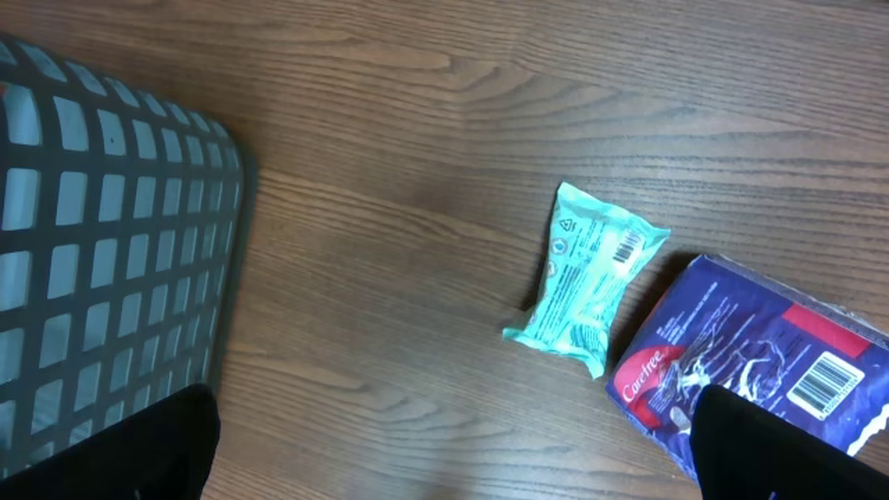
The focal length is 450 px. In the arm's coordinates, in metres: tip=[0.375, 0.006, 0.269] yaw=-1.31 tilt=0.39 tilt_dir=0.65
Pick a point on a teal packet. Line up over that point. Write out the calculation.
Teal packet: pixel (606, 242)
Going straight down, the gripper lands at: (497, 261)
Offset right in the image ≈ 0.079 m
Offset up in the image ≈ 0.018 m
Image right, in the arm's axes = (cos(yaw), sin(yaw)) = (cos(-1.31), sin(-1.31)) = (0.258, -0.966)
Image up, in the arm's axes = (-sin(yaw), cos(yaw)) = (0.966, 0.258)
Move = offset right × image right + offset up × image up = 0.079 × (0.258, -0.966) + 0.018 × (0.966, 0.258) = (0.038, -0.072) m
Target = tip + move = (0.375, 0.006) + (0.038, -0.072) = (0.413, -0.066) m
Distance to move = √(0.038² + (-0.072)²) = 0.081 m
Lined up before the move (within 0.02 m)? 0.081 ≥ 0.02, so no
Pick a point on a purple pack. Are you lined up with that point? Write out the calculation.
Purple pack: pixel (739, 334)
Going straight down, the gripper lands at: (497, 261)
Offset right in the image ≈ 0.149 m
Offset up in the image ≈ -0.031 m
Image right, in the arm's axes = (cos(yaw), sin(yaw)) = (cos(-1.31), sin(-1.31)) = (0.258, -0.966)
Image up, in the arm's axes = (-sin(yaw), cos(yaw)) = (0.966, 0.258)
Move = offset right × image right + offset up × image up = 0.149 × (0.258, -0.966) + (-0.031) × (0.966, 0.258) = (0.008, -0.152) m
Target = tip + move = (0.375, 0.006) + (0.008, -0.152) = (0.383, -0.146) m
Distance to move = √(0.008² + (-0.152)²) = 0.152 m
Lined up (within 0.02 m)? 0.152 ≥ 0.02, so no
